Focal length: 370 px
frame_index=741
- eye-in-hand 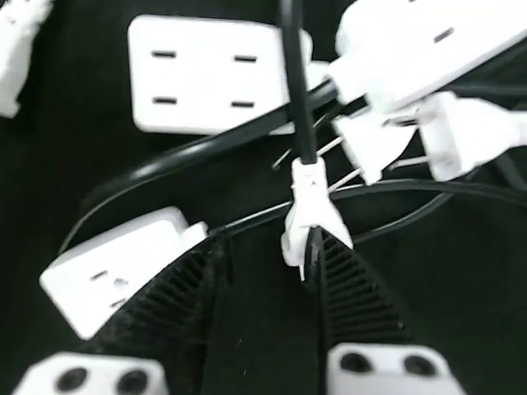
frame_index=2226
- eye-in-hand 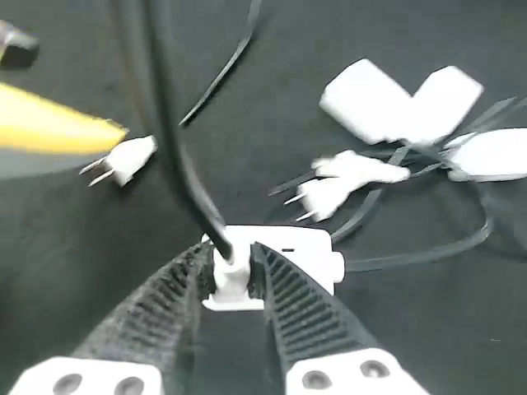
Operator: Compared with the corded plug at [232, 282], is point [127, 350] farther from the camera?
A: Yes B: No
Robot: B: No
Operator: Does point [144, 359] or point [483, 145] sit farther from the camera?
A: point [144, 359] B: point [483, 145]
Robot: B: point [483, 145]
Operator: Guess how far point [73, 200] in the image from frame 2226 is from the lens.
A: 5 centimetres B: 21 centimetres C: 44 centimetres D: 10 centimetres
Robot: B: 21 centimetres
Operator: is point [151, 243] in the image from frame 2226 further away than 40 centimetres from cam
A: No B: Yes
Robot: A: No
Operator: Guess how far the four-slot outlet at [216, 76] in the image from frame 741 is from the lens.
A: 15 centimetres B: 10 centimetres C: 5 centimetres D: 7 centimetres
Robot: B: 10 centimetres
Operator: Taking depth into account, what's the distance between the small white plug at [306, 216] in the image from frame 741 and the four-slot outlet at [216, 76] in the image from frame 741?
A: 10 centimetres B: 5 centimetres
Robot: B: 5 centimetres
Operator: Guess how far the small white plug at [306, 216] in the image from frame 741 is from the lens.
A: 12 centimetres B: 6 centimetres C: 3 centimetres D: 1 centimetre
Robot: A: 12 centimetres
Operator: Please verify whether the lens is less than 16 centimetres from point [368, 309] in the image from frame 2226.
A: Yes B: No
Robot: B: No
